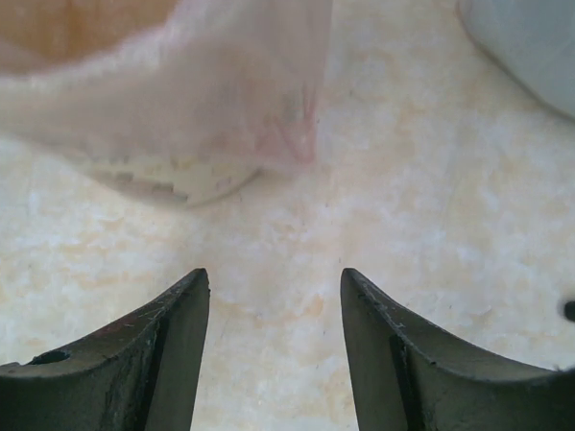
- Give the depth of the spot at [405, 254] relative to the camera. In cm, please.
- Looks like 37.2 centimetres.
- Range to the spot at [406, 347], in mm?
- Roughly 81 millimetres.
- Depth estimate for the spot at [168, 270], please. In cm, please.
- Roughly 38.8 centimetres from the viewpoint.
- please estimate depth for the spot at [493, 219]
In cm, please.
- The depth is 37.5 centimetres.
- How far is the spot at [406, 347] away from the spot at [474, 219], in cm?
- They're about 33.0 centimetres apart.
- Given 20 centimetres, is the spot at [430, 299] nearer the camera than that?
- no
